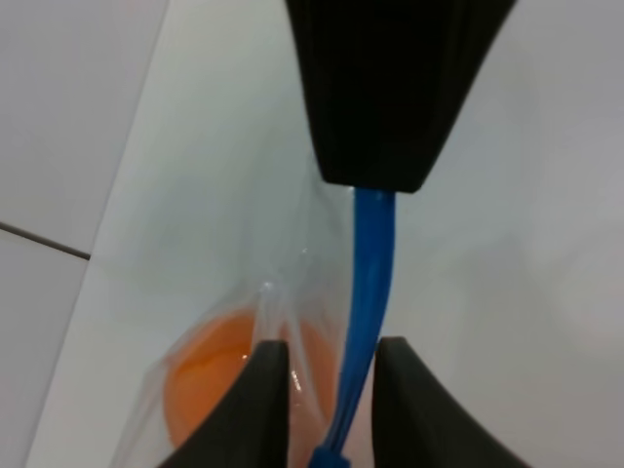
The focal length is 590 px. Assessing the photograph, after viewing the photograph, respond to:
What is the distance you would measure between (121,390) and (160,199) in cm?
13.3

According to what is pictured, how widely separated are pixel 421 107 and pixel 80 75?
1.348ft

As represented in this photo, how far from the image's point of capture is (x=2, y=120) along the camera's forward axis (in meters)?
0.395

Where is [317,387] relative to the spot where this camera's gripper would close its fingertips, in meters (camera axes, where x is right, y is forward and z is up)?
(-0.003, 0.153, -0.040)

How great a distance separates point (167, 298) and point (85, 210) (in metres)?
0.116

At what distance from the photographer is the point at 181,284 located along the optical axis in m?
0.375

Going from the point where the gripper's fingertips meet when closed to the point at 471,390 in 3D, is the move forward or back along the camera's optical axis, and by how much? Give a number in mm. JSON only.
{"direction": "forward", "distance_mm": 111}

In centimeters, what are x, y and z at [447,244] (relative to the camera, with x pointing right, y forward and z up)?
(5.8, 26.6, -0.3)

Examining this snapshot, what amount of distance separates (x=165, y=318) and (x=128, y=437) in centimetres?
7.2

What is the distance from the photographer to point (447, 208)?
27.3 cm

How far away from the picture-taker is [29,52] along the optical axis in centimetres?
41.2

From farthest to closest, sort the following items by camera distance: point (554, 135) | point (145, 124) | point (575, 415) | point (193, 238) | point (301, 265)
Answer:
point (145, 124)
point (193, 238)
point (301, 265)
point (554, 135)
point (575, 415)

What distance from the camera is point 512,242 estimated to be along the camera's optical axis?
0.247 m

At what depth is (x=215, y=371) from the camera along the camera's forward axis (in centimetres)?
28.1

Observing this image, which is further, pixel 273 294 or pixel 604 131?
pixel 273 294

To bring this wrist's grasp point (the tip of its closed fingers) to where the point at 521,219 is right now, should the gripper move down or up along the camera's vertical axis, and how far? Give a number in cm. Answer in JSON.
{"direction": "up", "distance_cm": 3.7}

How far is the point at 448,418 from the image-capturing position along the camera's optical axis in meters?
0.089

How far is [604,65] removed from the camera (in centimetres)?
25.0

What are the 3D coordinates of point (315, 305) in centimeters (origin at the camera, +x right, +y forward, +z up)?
(-0.1, 29.9, -3.5)

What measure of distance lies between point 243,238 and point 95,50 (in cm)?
21.4

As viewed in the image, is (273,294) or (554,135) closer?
(554,135)

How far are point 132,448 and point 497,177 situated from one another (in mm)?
255

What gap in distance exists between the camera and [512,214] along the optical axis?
9.90 inches

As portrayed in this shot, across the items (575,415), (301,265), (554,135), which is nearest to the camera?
(575,415)

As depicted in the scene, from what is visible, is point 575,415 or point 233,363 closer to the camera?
point 575,415

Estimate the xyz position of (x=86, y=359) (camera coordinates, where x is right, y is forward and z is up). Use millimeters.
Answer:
(-158, 408, -84)

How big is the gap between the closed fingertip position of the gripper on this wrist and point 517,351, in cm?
13.0
